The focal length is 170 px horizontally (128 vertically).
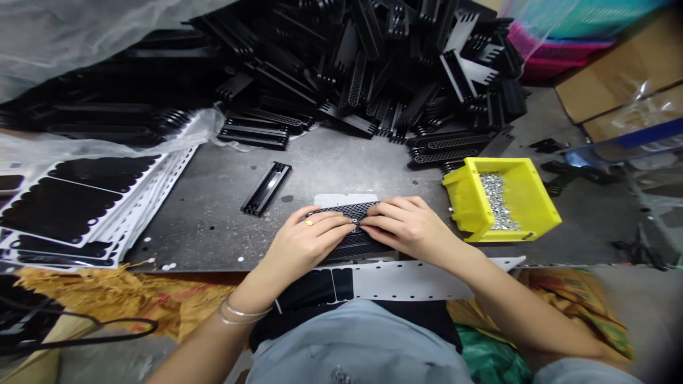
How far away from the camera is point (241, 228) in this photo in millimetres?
293

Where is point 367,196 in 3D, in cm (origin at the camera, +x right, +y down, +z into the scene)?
(6.2, 0.7, 32.8)

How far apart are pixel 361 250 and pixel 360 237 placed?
0.02 meters

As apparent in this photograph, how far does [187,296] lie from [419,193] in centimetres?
51.5

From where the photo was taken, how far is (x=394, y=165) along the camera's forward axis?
35.7cm

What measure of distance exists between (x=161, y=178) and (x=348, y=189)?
33.4cm

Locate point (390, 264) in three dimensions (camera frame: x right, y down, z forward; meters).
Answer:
(0.090, 0.153, 0.274)

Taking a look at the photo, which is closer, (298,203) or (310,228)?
(310,228)

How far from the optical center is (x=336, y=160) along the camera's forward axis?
1.156 ft

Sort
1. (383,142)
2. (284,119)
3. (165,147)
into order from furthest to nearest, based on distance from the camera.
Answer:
(383,142) > (284,119) > (165,147)

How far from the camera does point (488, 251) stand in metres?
0.31

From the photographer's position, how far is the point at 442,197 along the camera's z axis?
13.29 inches

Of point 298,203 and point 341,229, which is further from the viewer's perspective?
point 298,203

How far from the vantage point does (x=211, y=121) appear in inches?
11.91

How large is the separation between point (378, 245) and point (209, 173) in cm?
35.1

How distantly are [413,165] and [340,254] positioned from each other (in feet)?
0.90

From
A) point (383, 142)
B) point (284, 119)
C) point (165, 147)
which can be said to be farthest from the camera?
point (383, 142)

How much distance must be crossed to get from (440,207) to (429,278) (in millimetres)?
169

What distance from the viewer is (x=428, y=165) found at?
361 millimetres

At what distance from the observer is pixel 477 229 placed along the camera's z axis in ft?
0.87

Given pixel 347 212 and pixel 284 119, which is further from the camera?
pixel 284 119

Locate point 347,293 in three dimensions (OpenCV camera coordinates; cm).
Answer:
(2.4, 25.3, 32.5)

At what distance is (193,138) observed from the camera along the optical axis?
0.27 meters
